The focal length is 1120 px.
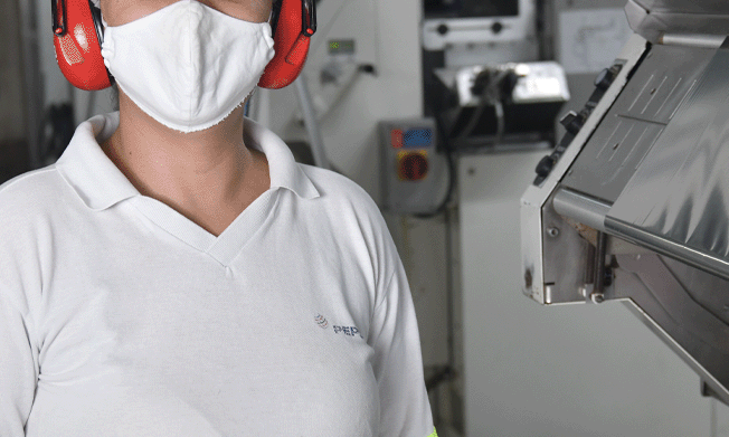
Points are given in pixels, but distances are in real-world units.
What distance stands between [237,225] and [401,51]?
1859 mm

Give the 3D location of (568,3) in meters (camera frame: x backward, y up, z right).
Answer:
(-2.99, 0.58, 0.55)

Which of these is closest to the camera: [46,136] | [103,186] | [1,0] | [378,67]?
[103,186]

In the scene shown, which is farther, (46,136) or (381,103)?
(46,136)

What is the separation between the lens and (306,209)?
123cm

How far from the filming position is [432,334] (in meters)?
3.15

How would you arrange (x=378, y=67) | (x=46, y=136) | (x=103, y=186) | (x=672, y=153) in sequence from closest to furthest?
(x=103, y=186) → (x=672, y=153) → (x=378, y=67) → (x=46, y=136)

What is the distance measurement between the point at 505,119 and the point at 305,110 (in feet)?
1.86

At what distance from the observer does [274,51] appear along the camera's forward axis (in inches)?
47.7

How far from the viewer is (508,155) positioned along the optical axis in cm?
299

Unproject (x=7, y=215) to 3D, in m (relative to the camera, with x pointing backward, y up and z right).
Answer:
(-1.08, 0.00, -0.34)

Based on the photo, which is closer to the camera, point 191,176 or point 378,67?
point 191,176

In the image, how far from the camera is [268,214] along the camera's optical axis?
46.8 inches

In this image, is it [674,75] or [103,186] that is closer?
[103,186]

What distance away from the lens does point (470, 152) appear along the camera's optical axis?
2973mm

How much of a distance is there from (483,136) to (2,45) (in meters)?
7.09

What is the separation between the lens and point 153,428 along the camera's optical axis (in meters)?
1.05

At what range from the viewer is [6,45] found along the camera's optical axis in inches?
362

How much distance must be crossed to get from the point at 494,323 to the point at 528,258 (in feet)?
4.66

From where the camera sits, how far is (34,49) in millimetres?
8627

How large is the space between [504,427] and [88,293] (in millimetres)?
2155

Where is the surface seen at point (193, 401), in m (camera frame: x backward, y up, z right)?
(-1.07, -0.17, -0.16)

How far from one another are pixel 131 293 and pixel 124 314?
0.07ft
